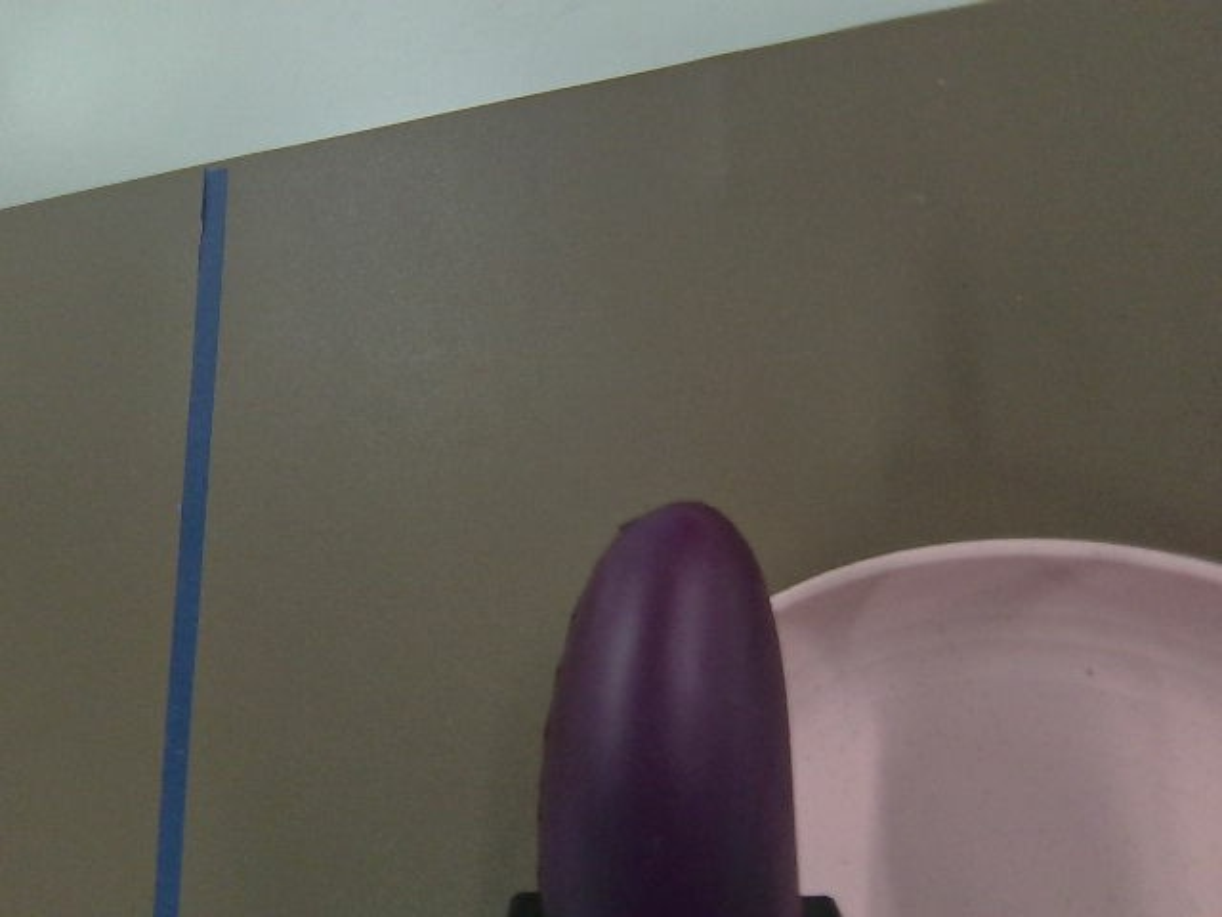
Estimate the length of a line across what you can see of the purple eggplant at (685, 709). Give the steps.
Actual size ~ 4.0 cm
Edge pixels: (550, 709), (785, 709)
Size in the image = 785 - 550 = 235 px
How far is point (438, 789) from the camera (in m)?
0.242
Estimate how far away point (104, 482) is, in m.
0.303
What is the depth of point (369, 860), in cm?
24.7
